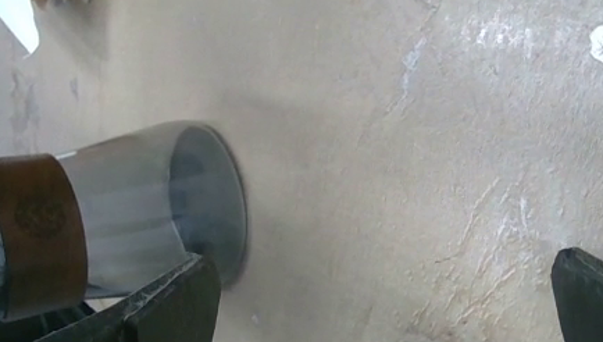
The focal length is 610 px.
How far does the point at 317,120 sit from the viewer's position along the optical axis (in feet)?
0.81

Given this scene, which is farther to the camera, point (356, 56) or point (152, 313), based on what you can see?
point (356, 56)

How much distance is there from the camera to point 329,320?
25.9 cm

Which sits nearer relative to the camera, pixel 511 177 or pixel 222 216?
pixel 511 177

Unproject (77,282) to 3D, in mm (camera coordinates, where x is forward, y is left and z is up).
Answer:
(266, 93, -48)

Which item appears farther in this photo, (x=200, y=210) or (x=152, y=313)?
(x=200, y=210)

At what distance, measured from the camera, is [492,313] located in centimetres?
18.8

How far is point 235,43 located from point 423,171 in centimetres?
12.5

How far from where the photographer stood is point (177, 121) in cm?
32.7

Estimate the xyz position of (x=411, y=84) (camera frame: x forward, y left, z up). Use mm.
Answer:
(204, -38, 29)

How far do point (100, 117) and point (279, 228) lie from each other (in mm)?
213

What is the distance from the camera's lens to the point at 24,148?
2.003 ft

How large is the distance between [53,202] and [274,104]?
98 mm

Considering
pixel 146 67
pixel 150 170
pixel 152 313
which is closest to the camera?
pixel 152 313

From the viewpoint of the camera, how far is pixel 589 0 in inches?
5.92

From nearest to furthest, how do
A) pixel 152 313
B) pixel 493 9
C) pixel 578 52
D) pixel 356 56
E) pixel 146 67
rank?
pixel 152 313, pixel 578 52, pixel 493 9, pixel 356 56, pixel 146 67

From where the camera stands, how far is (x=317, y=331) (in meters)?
0.27

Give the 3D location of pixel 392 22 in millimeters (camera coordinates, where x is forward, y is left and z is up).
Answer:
(208, -32, 51)

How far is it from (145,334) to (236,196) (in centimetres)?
19.2

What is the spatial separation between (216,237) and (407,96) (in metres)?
0.13

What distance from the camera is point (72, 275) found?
262 millimetres

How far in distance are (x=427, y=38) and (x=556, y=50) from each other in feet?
0.15

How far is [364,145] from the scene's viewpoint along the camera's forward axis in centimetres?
22.7
